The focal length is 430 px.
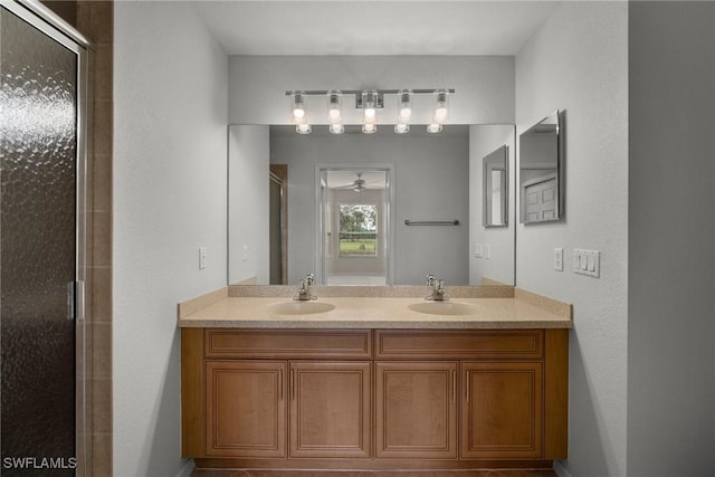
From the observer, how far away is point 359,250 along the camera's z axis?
2762 mm

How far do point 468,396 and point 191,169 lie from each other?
1754mm

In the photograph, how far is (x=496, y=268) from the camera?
2693 millimetres

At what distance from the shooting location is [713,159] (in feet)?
5.06

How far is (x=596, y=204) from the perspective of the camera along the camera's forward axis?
1.75m

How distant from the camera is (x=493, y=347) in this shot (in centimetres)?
208

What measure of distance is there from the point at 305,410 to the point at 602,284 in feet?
4.74

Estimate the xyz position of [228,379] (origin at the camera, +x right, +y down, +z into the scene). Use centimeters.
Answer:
(-63, 69, 210)

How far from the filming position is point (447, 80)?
271 cm

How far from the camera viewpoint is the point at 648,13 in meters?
1.52

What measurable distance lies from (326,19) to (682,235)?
189 cm

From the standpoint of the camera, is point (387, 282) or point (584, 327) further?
point (387, 282)

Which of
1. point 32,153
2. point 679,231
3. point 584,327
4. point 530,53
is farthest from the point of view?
point 530,53

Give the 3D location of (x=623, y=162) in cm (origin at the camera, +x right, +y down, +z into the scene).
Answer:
(96, -27, 156)

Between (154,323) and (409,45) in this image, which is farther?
(409,45)

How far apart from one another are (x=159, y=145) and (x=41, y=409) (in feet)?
3.41

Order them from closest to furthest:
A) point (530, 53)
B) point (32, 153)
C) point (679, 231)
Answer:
1. point (32, 153)
2. point (679, 231)
3. point (530, 53)

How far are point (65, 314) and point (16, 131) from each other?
0.60 metres

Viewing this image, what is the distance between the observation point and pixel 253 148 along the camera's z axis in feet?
9.00

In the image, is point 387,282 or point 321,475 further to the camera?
point 387,282

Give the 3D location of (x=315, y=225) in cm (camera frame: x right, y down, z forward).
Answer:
(-27, -9, 279)

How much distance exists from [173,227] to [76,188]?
475mm

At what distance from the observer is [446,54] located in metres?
2.67
